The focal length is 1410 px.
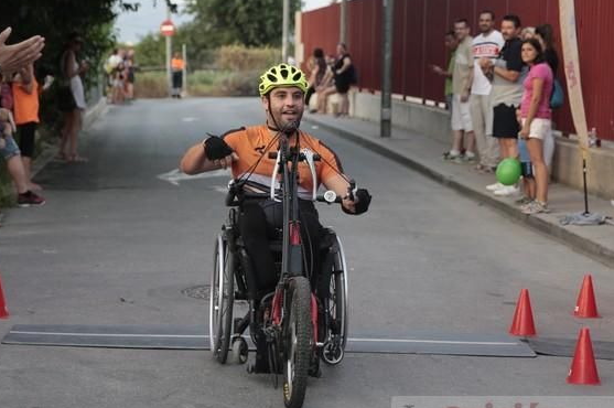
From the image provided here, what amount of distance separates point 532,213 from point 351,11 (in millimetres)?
23951

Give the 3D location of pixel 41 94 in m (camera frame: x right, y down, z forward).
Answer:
(-4.13, -1.70, 21.79)

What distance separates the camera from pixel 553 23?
17.6 meters

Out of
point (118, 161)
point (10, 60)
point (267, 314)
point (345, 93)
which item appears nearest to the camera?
point (10, 60)

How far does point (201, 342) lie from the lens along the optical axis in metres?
7.90

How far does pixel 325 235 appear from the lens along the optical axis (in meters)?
7.00

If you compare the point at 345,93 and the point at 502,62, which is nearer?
the point at 502,62

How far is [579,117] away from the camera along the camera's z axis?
13278mm

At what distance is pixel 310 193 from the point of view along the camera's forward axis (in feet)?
23.6

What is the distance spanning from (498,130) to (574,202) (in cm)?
126

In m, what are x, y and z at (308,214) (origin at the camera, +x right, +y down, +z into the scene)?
(0.01, 0.05, 6.99)

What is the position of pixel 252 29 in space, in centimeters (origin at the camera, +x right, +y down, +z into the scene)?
(-305, -988, 7944)

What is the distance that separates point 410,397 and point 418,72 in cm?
2047

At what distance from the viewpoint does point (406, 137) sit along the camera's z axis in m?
25.2

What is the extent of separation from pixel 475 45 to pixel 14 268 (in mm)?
8981

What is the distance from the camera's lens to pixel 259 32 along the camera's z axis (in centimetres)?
7977

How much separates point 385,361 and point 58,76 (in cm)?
1394

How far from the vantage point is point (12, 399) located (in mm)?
6569

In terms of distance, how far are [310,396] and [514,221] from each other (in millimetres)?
7915

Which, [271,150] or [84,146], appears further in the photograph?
[84,146]

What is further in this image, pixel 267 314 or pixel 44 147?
pixel 44 147

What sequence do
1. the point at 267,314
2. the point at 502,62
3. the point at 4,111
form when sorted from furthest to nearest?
1. the point at 502,62
2. the point at 4,111
3. the point at 267,314

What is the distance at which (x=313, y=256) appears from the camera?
6942mm
